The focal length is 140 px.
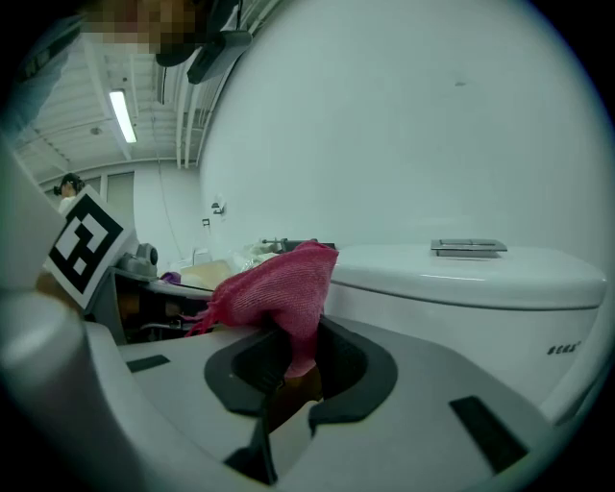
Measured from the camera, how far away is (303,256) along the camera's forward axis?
0.094 m

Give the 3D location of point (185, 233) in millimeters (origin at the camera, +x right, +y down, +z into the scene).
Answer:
(-2680, -252, 2671)

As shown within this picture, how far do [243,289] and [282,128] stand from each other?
0.699m

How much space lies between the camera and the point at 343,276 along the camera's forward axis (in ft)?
0.567

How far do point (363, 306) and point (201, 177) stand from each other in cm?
353.3

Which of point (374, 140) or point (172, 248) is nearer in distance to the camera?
point (374, 140)

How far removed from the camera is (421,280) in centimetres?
10.9

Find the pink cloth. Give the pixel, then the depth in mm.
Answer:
[280, 287], 83 mm

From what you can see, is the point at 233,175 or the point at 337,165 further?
the point at 233,175

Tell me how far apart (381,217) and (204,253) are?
1.967 m

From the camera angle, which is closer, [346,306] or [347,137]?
[346,306]

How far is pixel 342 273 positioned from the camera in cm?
17.3

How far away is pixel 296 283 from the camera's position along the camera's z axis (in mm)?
86

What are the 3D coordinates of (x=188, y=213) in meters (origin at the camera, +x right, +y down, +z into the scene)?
(-2.641, -0.685, 2.692)

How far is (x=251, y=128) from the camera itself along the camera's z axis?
2.399 feet

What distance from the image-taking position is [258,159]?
2.335 feet

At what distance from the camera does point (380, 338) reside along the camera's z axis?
0.062 m

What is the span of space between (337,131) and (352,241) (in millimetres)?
332

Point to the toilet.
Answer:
(462, 298)
